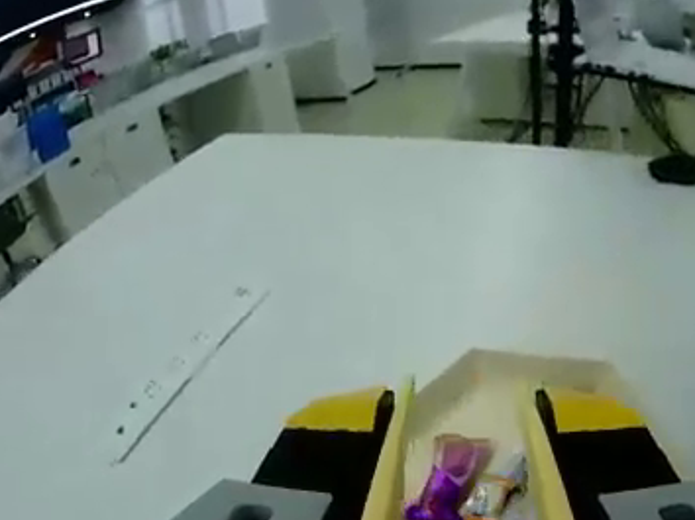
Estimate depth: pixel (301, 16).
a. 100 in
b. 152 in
b
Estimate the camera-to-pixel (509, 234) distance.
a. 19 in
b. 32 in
a
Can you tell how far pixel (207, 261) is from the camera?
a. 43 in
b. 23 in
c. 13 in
b
